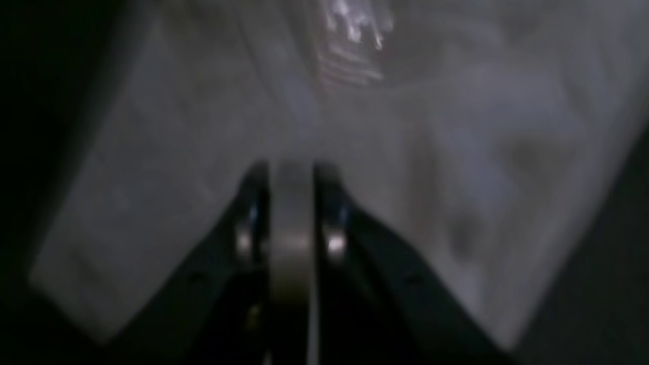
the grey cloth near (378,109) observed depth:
8.6 inches
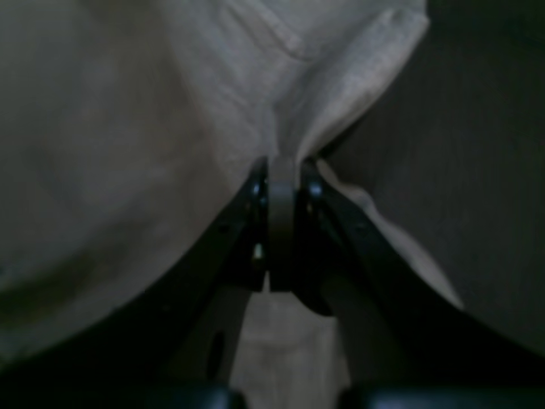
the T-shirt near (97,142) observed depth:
6.4 inches
